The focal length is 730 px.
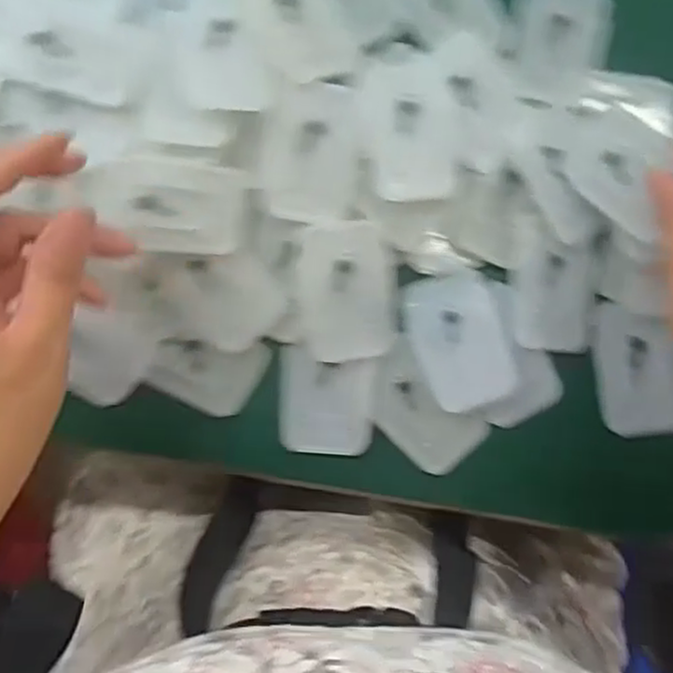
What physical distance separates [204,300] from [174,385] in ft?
0.151

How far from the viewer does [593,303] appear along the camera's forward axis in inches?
15.05

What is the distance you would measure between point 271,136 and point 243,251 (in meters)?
0.059

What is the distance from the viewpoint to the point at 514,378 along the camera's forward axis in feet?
1.237

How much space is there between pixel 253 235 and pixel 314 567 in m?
0.172

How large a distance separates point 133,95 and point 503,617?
1.044 feet

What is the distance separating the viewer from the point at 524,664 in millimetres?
261

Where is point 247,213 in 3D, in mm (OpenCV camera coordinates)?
(-43, -62, 368)

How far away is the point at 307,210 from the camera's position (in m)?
0.368

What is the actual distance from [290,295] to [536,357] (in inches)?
5.22

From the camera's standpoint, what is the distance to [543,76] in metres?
0.371

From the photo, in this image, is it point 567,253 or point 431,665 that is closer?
point 431,665

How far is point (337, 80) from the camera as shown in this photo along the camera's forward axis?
14.23 inches

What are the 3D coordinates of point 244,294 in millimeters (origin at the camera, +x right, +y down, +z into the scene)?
(-46, -22, 378)

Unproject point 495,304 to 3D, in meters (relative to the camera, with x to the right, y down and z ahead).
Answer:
(0.084, -0.017, 0.377)

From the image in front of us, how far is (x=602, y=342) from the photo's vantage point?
381 mm

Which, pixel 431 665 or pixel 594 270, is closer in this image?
pixel 431 665

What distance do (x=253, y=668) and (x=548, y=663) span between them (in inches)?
4.16

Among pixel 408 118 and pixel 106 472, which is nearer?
pixel 408 118

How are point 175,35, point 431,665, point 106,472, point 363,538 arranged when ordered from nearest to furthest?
point 431,665, point 175,35, point 363,538, point 106,472

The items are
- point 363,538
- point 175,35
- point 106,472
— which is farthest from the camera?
point 106,472

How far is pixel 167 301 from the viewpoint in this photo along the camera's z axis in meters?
0.383

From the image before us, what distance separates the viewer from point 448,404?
377 mm
